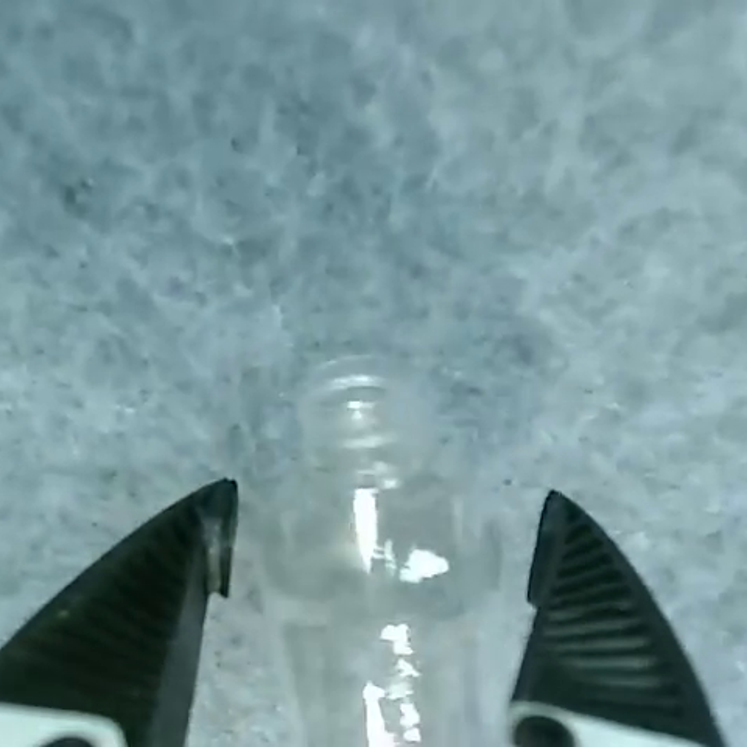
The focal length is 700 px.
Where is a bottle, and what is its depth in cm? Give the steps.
Pixel: (378, 567)
Endpoints: (262, 556), (498, 549)
Span in the image = sqrt((498 - 262)^2 + (556 - 549)^2) = 236 px
Physical span: about 4.6 cm
Depth = focal length * physical span / span in the image = 700 * 4.6 / 236 = 13.6 cm
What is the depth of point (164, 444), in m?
0.135
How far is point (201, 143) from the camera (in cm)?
11.0
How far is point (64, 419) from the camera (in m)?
0.135
